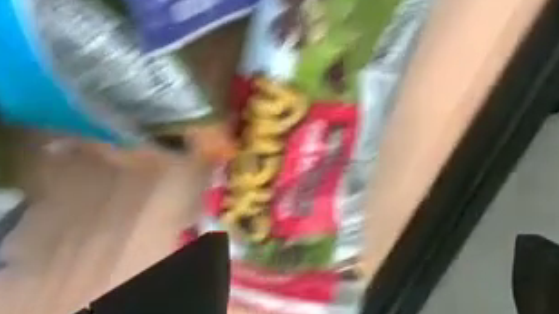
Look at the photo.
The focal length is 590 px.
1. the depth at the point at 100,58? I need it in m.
Around 0.090 m.
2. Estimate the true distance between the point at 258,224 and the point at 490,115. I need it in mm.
I'd say 69 mm.
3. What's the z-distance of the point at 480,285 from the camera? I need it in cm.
Maybe 142.4 cm.
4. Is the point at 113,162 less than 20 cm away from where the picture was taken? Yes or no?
yes
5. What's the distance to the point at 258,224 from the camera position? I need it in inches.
About 4.5 in.
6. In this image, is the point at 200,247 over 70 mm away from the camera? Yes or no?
yes
